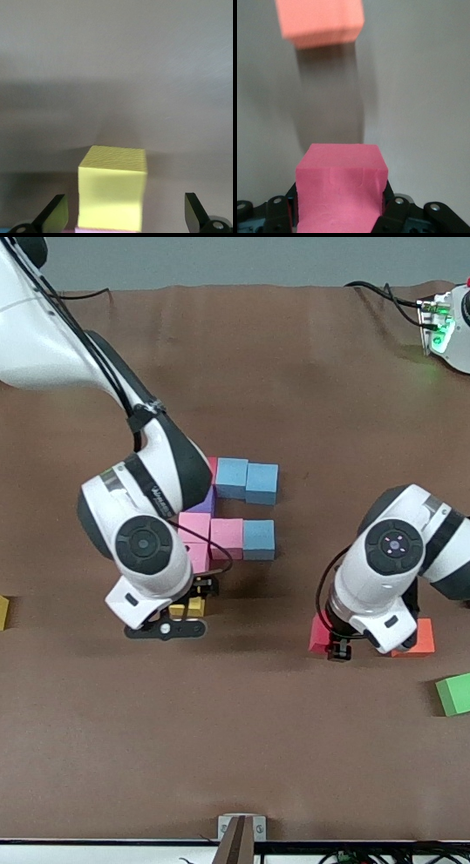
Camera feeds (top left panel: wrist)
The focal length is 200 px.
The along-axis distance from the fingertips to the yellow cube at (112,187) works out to 16 millimetres.
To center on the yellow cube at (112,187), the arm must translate left.
